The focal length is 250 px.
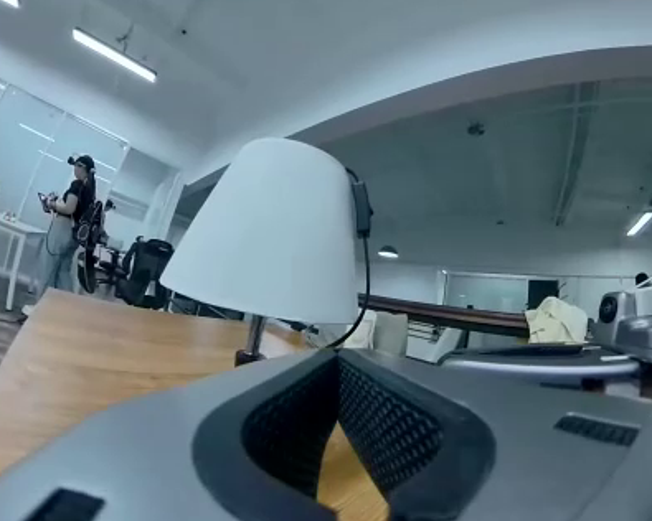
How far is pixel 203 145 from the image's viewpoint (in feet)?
13.17

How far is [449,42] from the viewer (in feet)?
3.73

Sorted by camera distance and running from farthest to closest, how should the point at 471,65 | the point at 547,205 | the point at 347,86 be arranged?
the point at 547,205 → the point at 347,86 → the point at 471,65

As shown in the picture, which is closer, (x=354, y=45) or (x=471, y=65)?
(x=471, y=65)

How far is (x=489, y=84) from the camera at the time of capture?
1.00 metres

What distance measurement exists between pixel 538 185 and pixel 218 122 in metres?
5.42

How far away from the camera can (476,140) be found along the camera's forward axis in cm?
253.2

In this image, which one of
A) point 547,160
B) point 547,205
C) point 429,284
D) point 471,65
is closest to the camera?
point 471,65

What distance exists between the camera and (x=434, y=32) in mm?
1236

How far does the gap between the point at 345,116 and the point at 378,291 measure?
4.49m

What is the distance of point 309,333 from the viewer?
0.99 metres

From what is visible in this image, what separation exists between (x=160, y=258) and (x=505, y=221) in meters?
5.70

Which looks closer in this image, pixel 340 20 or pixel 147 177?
pixel 340 20

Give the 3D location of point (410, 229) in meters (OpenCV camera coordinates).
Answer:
(1.880, -0.661, 5.329)

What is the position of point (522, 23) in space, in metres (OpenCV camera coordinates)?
(1.135, -1.343, 0.793)

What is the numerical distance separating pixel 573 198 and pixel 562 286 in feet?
5.67

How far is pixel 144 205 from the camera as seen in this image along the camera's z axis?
5.34 m

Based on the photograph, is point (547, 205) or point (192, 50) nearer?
point (192, 50)

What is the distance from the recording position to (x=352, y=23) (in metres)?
1.87

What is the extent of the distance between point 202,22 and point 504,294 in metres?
6.49

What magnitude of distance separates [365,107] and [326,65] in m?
1.17

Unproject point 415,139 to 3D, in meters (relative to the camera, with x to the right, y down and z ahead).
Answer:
(1.125, -1.525, 2.784)

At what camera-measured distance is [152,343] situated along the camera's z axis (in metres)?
0.56
